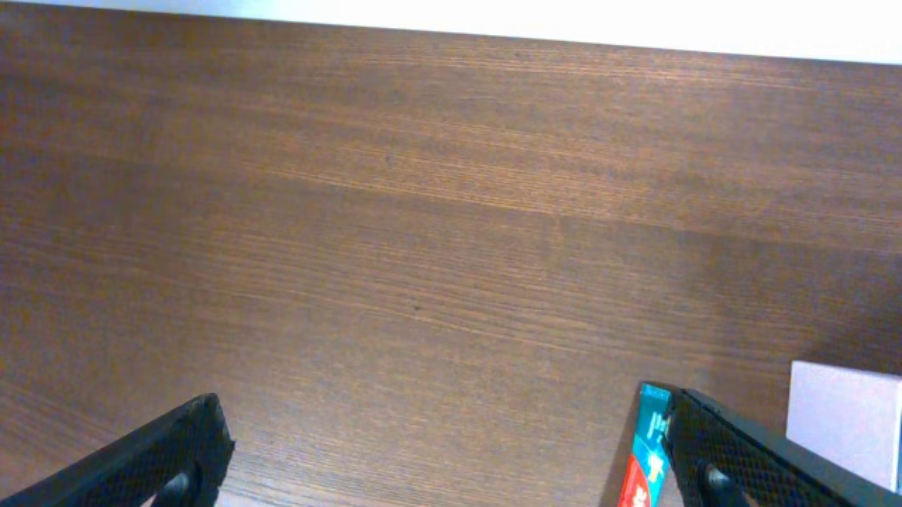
In this wrist-cam shot, should you move up or down to point straight at the toothpaste tube?
Answer:
down
What's the along-axis gap between the gripper tips and the toothpaste tube in centimetres? Leave out the unit.
Answer:
15.2
Measure the sideways offset of the toothpaste tube from the jaws. [centimetres] Leave out the unit. Count right as positive.
Answer:
13.8
